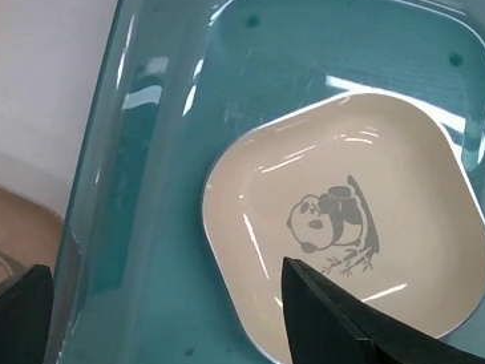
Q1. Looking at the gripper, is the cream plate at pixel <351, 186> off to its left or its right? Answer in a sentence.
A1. Relative to the end effector, the cream plate at pixel <351, 186> falls on the right.

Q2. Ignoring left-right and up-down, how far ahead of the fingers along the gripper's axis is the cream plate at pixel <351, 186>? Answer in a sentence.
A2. Depth-wise, along the approach, the cream plate at pixel <351, 186> lies in front of the fingers by 0.130 m.

